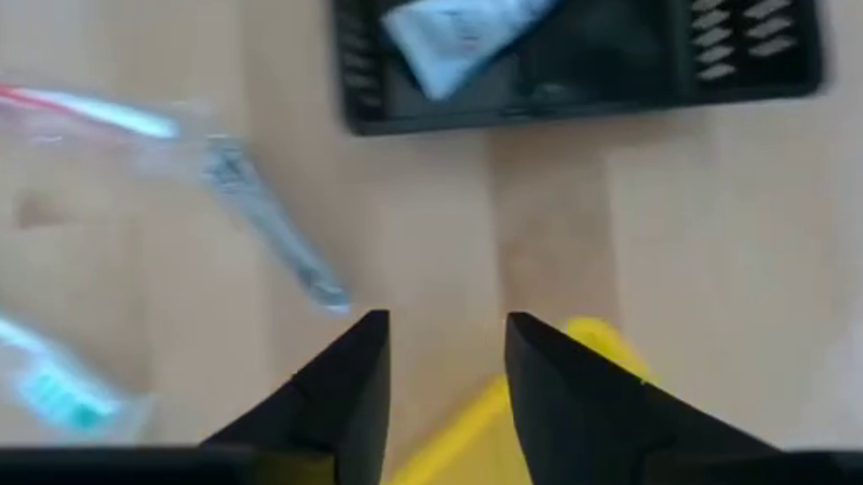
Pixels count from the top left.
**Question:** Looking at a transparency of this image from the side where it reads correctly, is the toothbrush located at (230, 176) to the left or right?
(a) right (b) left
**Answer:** b

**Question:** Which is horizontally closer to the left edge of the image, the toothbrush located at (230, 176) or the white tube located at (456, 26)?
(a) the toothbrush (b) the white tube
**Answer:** a

